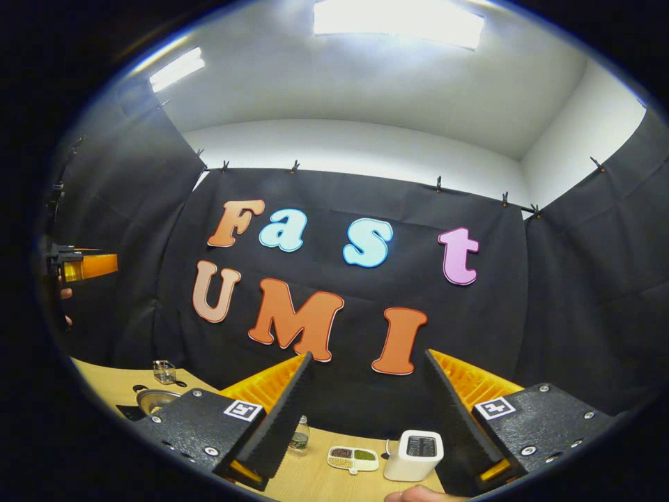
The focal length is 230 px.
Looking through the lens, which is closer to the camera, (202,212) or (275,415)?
(275,415)

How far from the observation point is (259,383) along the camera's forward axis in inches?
3.80

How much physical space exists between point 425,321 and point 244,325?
0.708 meters

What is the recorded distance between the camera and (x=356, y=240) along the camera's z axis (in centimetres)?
85.7

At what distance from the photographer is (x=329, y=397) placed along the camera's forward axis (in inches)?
26.93

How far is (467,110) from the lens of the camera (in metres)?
1.732

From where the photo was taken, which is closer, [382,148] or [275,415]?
[275,415]

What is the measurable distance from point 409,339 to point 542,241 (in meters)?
0.701

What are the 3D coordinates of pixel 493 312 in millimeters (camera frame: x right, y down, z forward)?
(569, 258, 630)

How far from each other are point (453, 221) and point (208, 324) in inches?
45.89

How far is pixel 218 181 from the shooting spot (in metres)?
1.151

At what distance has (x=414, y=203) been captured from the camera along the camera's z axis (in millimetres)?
884

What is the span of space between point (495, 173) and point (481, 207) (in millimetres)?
2230

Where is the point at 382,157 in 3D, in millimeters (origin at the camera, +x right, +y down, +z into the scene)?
(520, -1236, 2344)

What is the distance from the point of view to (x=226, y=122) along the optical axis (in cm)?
262.0

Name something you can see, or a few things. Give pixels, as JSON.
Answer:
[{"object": "wooden table", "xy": [332, 480]}, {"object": "small bottle", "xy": [300, 435]}, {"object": "little glass holder", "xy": [164, 372]}, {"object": "white boxy appliance", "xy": [414, 454]}]

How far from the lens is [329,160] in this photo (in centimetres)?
233.8

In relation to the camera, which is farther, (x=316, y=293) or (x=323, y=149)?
(x=323, y=149)
